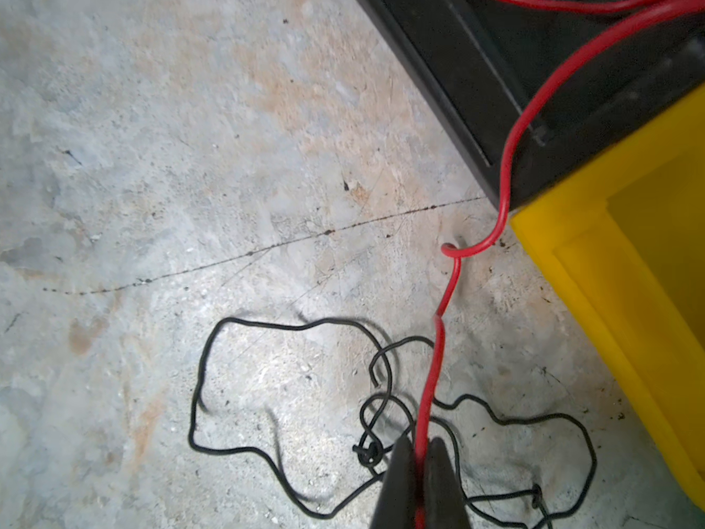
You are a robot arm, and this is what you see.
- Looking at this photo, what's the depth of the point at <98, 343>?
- Around 164 mm.
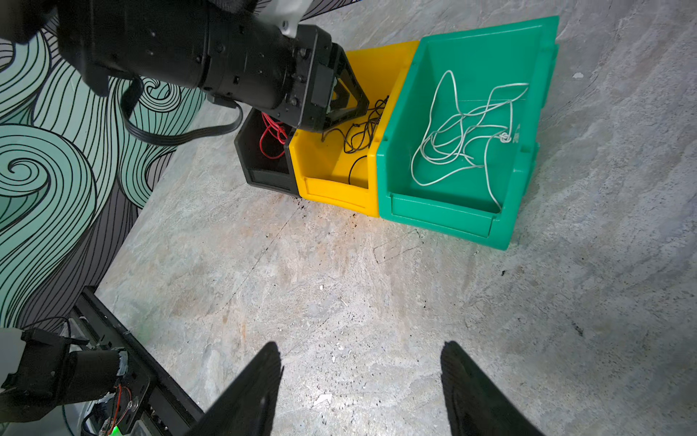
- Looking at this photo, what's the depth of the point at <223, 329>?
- Around 338 mm.
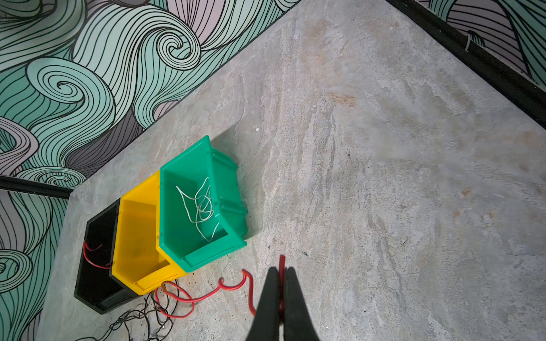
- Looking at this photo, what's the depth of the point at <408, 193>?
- Around 241 mm.
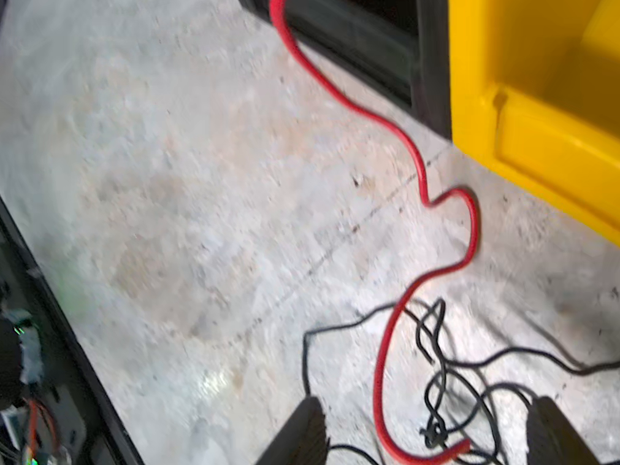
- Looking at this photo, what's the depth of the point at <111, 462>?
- Around 324 mm.
